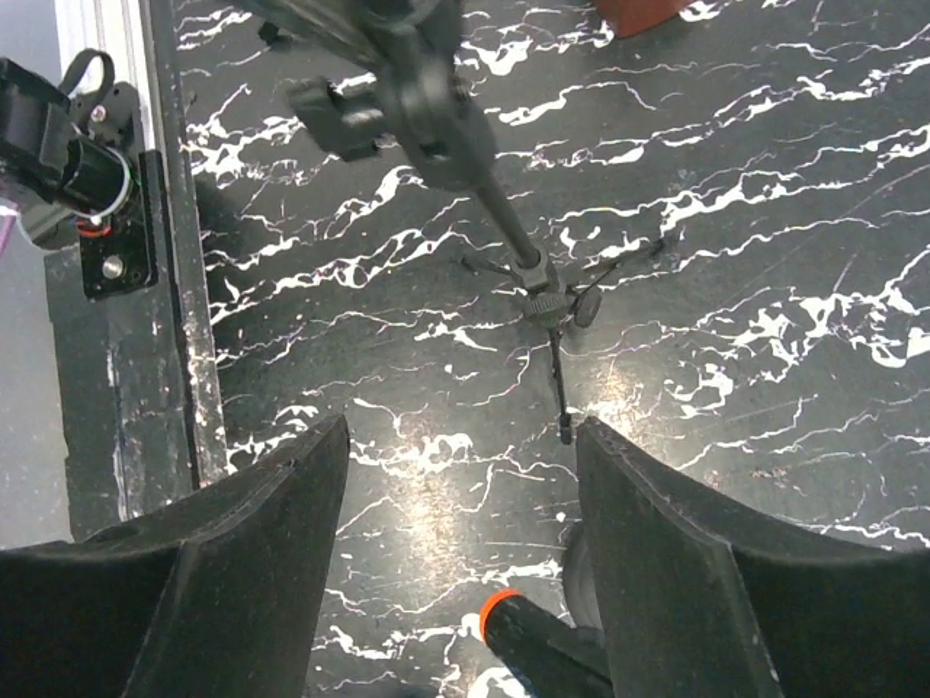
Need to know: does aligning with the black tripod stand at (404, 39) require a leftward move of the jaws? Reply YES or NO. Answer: YES
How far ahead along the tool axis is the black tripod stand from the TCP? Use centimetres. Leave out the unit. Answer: 5.0
